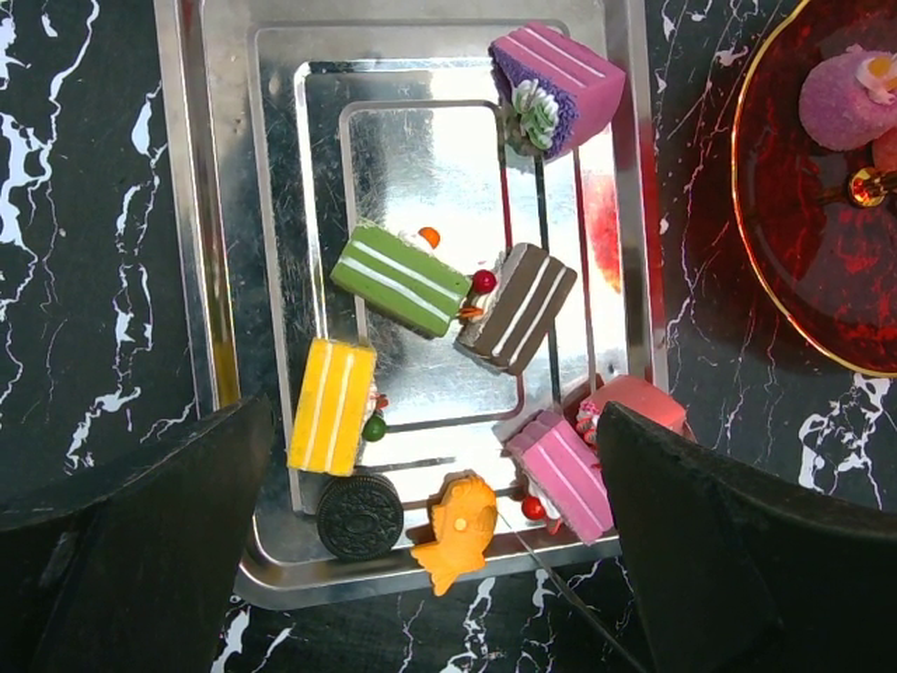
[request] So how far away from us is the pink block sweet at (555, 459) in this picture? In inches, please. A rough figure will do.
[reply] 11in
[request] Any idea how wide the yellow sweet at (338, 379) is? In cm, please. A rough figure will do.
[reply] 3cm
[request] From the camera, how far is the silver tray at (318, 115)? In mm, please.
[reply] 288mm
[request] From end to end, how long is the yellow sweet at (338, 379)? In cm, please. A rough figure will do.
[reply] 6cm
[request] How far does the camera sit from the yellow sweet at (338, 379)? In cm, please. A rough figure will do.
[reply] 26cm
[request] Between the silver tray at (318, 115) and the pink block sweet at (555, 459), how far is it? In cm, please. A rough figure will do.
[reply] 22cm
